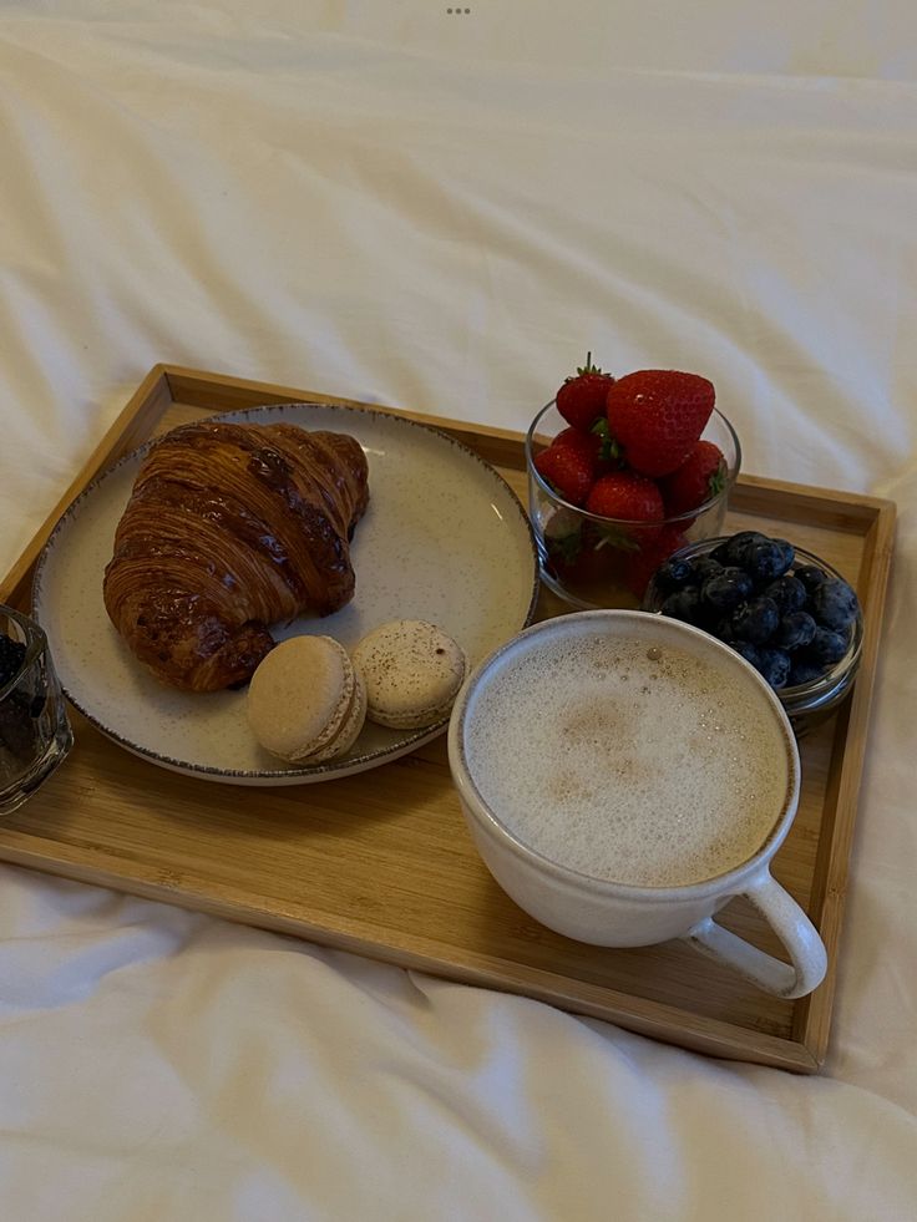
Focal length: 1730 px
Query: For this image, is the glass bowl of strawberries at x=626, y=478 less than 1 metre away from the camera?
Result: Yes.
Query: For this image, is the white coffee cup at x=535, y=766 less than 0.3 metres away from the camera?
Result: No.
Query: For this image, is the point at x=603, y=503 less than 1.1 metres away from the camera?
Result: Yes.
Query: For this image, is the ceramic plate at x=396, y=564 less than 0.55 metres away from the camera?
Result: No.
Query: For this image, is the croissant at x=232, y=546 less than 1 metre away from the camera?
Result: Yes.
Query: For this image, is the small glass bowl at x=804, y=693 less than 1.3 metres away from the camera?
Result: Yes.
